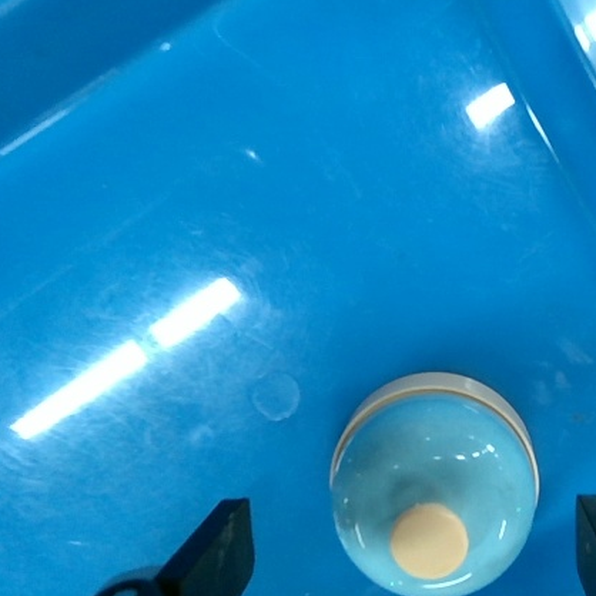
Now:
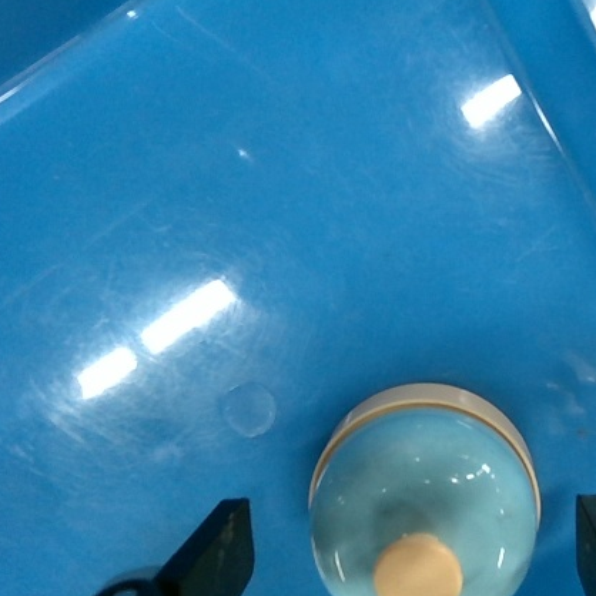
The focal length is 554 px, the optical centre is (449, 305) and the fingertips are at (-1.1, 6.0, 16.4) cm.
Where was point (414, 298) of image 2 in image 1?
[426, 295]
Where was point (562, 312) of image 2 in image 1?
[560, 308]
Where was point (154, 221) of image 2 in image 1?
[191, 225]
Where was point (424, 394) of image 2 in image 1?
[433, 381]
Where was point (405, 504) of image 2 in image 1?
[418, 477]
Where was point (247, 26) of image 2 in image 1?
[275, 47]
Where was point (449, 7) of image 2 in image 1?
[458, 34]
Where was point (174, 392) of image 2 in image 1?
[208, 380]
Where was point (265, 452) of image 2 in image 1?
[291, 434]
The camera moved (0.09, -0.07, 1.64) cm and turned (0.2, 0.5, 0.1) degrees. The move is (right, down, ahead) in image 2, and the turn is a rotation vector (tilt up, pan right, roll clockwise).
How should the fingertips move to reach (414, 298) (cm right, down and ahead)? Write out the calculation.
Same point in image 1: (426, 295)
Lens distortion: small
Corrected for the turn = (426, 295) rotated by (-0.2, -0.5, -0.1) degrees = (421, 297)
Disparity in x = 421 - 414 = 7 px, too small to triangulate
Estimated depth ≈ 15.6 cm
Right of the camera = (x - centre x) · depth / focal length = (414 - 449) · 15.6 / 554 = -1.0 cm
Down from the camera = (y - centre y) · depth / focal length = (298 - 305) · 15.6 / 554 = -0.2 cm
Offset = (right, down, depth) - fingertips = (-1.0, -0.2, 15.6) - (-1.1, 6.0, 16.4) = (0.1, -6.2, -0.8) cm
Between the fingers? no
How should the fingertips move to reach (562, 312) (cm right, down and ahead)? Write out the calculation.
Same point in image 1: (560, 308)
Lens distortion: small
Corrected for the turn = (560, 308) rotated by (-0.2, -0.5, -0.1) degrees = (555, 310)
Disparity in x = 555 - 562 = -7 px, too small to triangulate
Estimated depth ≈ 15.7 cm
Right of the camera = (x - centre x) · depth / focal length = (562 - 449) · 15.7 / 554 = 3.2 cm
Down from the camera = (y - centre y) · depth / focal length = (312 - 305) · 15.7 / 554 = 0.2 cm
Offset = (right, down, depth) - fingertips = (3.2, 0.2, 15.7) - (-1.1, 6.0, 16.4) = (4.3, -5.8, -0.7) cm
Between the fingers? no
